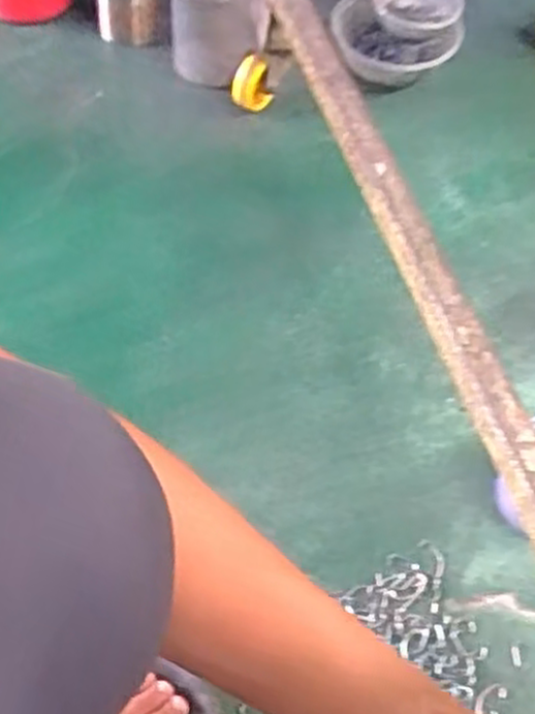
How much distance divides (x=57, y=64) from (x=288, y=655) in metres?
0.940

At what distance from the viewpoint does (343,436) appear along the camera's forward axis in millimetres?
799

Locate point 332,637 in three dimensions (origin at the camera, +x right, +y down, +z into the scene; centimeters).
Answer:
(3.0, 13.1, 37.2)

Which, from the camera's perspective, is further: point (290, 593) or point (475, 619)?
point (475, 619)

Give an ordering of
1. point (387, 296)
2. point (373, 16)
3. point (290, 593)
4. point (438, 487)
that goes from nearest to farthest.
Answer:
point (290, 593), point (438, 487), point (387, 296), point (373, 16)

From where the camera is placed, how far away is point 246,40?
3.532ft

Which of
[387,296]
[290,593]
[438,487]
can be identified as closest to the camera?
[290,593]

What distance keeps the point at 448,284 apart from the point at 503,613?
29.9 centimetres

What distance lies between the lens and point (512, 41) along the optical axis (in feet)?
4.088

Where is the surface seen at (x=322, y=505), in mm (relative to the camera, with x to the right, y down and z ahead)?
(52, 141, 757)

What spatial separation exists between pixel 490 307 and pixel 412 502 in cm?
24.8

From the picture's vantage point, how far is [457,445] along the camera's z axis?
31.87 inches

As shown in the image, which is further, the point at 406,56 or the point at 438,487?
the point at 406,56

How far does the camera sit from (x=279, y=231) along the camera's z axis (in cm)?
97.4

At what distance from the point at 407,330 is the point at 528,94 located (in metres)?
0.477

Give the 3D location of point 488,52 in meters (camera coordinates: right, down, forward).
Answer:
(0.329, -0.453, 1.252)

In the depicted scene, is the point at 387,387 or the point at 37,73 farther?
the point at 37,73

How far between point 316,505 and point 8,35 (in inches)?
30.91

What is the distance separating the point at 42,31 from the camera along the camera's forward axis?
3.650ft

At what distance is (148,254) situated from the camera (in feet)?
3.121

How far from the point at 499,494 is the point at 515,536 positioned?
0.144 feet

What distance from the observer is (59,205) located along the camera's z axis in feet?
3.271

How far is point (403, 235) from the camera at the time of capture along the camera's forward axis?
2.449 ft
